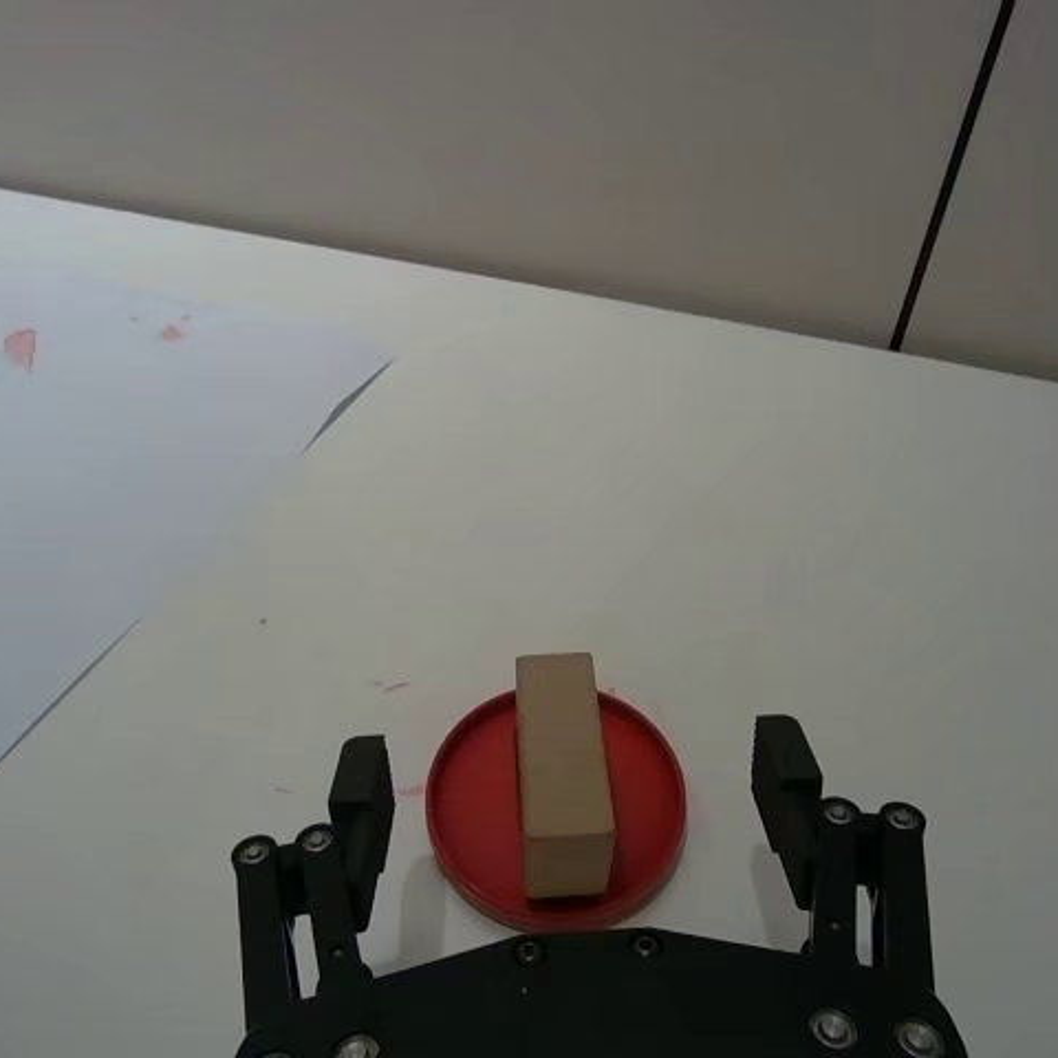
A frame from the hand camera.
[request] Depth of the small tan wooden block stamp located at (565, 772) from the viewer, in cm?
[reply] Approx. 19.1 cm.
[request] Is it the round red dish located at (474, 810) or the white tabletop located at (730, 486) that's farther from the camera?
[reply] The white tabletop.
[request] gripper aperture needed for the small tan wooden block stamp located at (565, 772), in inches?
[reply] Approx. 0.7 in.
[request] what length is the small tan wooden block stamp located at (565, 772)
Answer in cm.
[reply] Approx. 5.6 cm.
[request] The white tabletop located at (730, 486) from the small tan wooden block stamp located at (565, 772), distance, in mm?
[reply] Approx. 154 mm.
